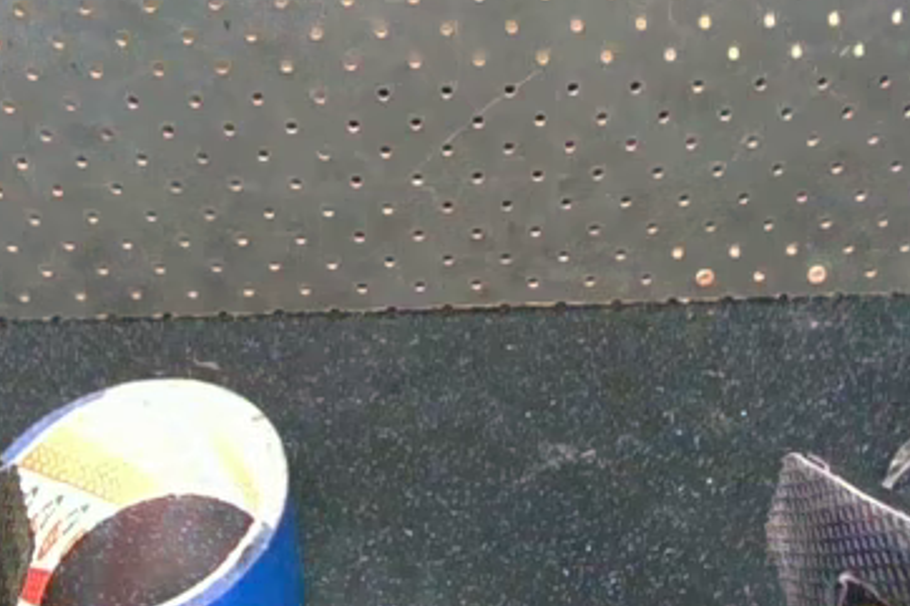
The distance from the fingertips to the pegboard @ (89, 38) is 0.284 meters.
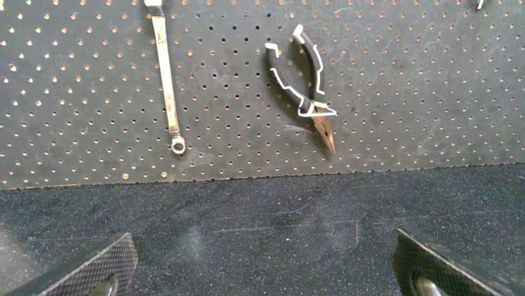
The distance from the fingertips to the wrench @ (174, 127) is 0.271 meters.
